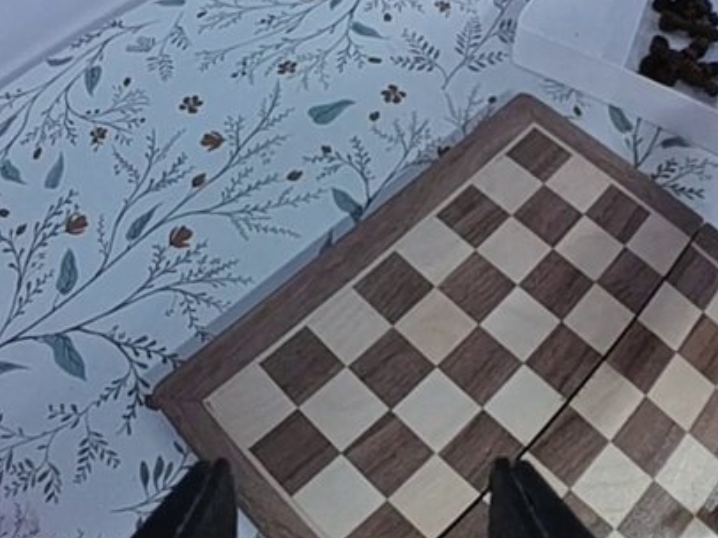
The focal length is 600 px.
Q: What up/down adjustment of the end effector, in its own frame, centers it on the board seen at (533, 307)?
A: Down: 9.6 centimeters.
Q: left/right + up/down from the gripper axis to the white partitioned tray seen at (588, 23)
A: Right: 18.1 centimeters, up: 0.8 centimeters.
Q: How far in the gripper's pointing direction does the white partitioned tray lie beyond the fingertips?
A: 40.2 centimeters.
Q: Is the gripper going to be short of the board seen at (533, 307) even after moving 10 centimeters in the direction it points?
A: Yep.
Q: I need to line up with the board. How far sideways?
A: Right: 8.6 centimeters.
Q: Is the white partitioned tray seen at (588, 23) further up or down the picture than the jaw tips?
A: Up.
